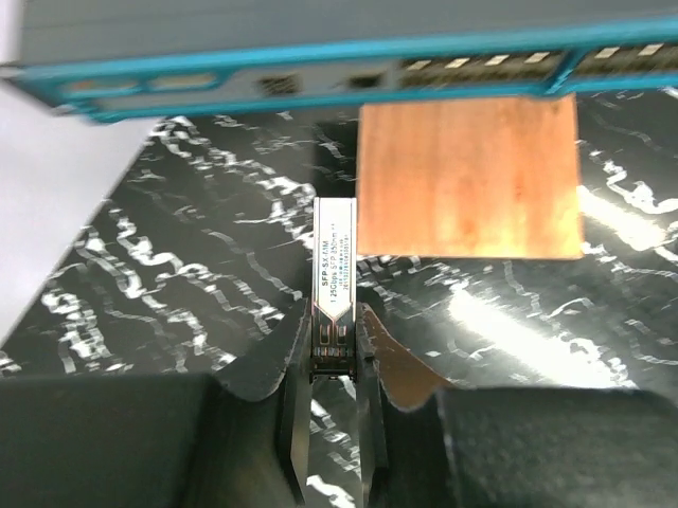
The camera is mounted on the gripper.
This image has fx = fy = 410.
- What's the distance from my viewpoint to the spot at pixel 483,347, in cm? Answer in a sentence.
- The distance from the camera to the spot at pixel 483,347 is 40.7 centimetres.
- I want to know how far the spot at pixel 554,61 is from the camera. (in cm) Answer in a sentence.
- The z-distance from the camera to the spot at pixel 554,61 is 15.0 centimetres.
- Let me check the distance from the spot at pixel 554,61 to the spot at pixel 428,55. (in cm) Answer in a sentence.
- The 3D distance between the spot at pixel 554,61 and the spot at pixel 428,55 comes to 4.9 centimetres.
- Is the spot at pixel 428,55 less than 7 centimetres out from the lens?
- No.
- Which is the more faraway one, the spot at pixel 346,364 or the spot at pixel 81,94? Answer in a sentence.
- Comparing the spot at pixel 81,94 and the spot at pixel 346,364, the more distant object is the spot at pixel 81,94.
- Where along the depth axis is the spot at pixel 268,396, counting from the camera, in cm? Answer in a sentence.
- The z-distance from the camera to the spot at pixel 268,396 is 6.1 centimetres.
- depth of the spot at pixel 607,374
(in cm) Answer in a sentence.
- The depth at the spot at pixel 607,374 is 38.9 centimetres.
